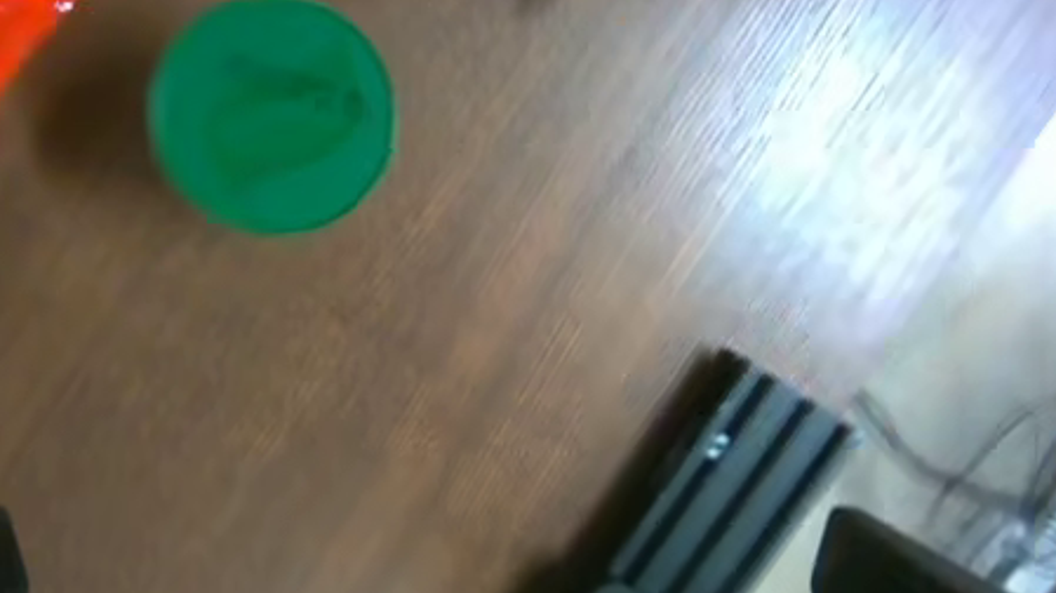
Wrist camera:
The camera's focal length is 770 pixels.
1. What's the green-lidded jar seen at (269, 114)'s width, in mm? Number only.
64
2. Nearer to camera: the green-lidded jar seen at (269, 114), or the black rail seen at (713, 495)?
green-lidded jar
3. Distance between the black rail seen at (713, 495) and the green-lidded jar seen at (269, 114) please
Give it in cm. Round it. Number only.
23
